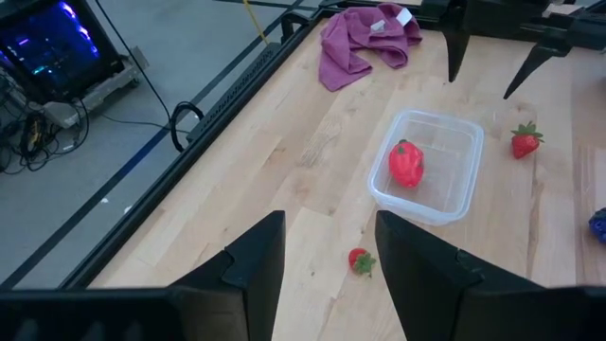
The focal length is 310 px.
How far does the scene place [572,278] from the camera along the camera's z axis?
1.107ft

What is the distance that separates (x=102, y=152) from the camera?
6.090 ft

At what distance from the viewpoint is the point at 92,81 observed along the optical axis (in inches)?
79.15

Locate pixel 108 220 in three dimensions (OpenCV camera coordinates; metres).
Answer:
(-1.007, 0.240, 1.553)

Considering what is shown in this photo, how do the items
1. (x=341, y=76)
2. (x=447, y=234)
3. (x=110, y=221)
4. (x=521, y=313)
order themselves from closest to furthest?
(x=521, y=313) < (x=447, y=234) < (x=341, y=76) < (x=110, y=221)

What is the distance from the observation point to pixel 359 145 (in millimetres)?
496

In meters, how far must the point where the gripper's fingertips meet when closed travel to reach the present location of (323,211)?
0.320

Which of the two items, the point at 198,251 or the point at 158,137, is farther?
the point at 158,137

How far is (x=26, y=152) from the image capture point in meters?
1.970

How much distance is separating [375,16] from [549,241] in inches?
20.99

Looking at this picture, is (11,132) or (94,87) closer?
(94,87)

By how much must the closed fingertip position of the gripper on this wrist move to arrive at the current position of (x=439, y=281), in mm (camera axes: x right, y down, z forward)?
(19, 4, -44)

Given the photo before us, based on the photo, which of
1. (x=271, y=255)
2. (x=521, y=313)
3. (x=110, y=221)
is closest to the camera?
(x=521, y=313)

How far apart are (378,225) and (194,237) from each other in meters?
0.374

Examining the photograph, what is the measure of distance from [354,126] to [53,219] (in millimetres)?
1812

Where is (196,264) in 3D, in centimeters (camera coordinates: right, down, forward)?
(-14.2, 11.9, 39.9)

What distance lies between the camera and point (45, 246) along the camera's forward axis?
1.509 m

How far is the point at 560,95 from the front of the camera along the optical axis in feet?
1.679

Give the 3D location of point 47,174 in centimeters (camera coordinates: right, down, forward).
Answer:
(-153.9, 0.9, 181.1)

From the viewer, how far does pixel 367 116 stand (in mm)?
534

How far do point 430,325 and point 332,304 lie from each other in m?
0.302

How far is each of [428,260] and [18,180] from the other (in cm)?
247.2

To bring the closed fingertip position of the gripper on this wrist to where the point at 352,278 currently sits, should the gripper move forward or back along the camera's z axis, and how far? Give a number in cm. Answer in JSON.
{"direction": "forward", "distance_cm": 25.5}

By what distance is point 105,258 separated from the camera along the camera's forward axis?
1.357 ft

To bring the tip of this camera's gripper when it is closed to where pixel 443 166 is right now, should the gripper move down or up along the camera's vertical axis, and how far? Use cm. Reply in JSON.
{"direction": "up", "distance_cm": 2.9}

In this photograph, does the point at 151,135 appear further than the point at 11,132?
No

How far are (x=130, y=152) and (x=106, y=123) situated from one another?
1.263 ft
